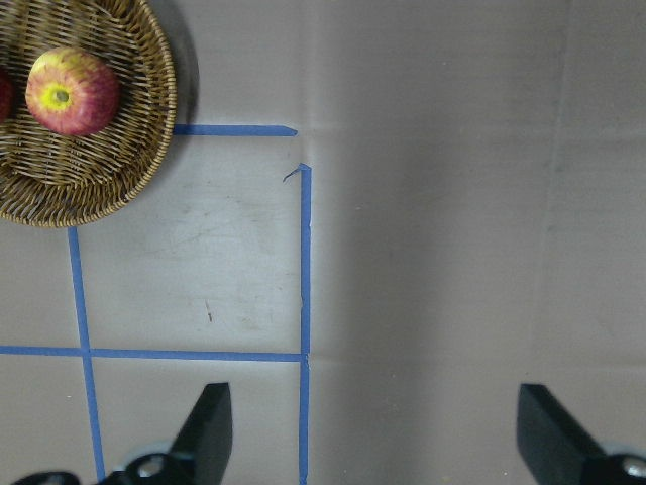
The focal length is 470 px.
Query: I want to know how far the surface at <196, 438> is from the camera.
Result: 4.3 in
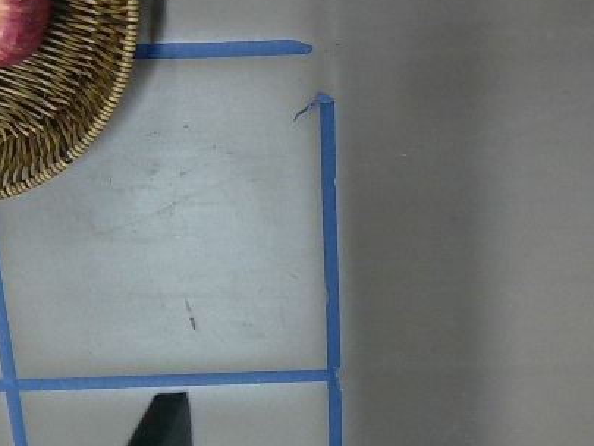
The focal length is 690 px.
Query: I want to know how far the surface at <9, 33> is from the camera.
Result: 15.2 in
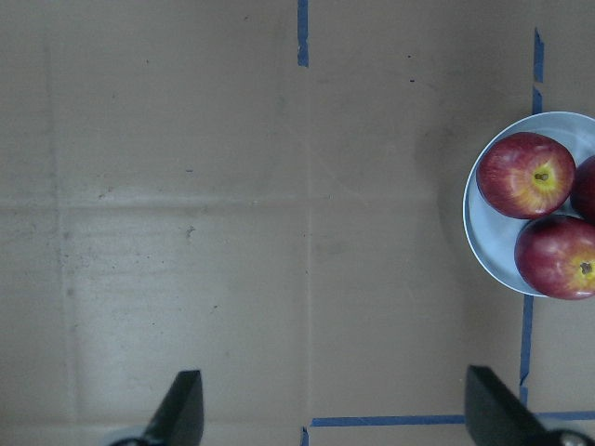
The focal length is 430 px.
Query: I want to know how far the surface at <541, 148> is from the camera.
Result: 14.5 in
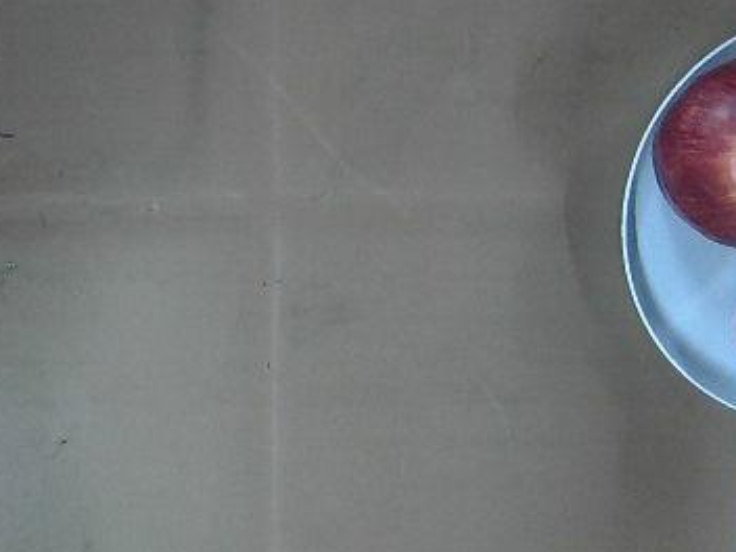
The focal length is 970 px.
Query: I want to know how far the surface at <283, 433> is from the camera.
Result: 17.6 in
